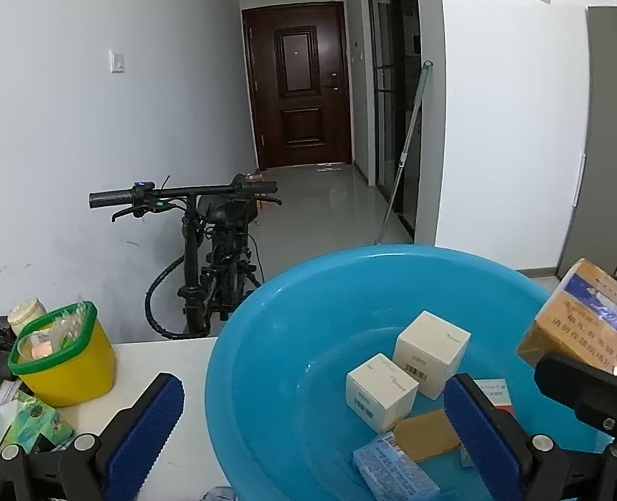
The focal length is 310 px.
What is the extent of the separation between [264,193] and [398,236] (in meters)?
1.562

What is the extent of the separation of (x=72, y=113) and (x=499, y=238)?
6.351ft

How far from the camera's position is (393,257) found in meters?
0.359

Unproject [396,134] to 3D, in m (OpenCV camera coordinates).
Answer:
(0.709, -0.960, 2.369)

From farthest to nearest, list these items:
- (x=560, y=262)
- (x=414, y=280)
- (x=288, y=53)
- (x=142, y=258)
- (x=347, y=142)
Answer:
1. (x=347, y=142)
2. (x=288, y=53)
3. (x=560, y=262)
4. (x=142, y=258)
5. (x=414, y=280)

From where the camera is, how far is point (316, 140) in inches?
151.56

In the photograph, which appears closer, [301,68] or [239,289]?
[239,289]

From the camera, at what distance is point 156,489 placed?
8.00 inches

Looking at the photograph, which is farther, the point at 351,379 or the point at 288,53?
the point at 288,53

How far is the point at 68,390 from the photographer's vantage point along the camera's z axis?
263mm

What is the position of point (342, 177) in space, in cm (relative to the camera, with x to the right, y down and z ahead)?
(38.6, -85.5, 356.6)

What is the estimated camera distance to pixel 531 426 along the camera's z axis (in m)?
0.207

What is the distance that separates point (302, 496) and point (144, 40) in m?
1.556

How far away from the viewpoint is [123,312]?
0.916 m

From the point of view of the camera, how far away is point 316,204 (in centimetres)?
285.5

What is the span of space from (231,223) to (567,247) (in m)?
1.917

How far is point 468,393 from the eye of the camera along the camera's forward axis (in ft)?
0.283

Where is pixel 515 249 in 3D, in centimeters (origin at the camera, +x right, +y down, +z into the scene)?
(117.7, -3.4, 151.3)

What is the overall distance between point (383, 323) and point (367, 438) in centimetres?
14.6

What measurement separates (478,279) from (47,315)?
21.85 inches

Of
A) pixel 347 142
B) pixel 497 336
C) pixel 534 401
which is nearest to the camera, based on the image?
pixel 534 401

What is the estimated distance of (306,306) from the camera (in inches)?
12.80

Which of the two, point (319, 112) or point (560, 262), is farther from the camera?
point (319, 112)
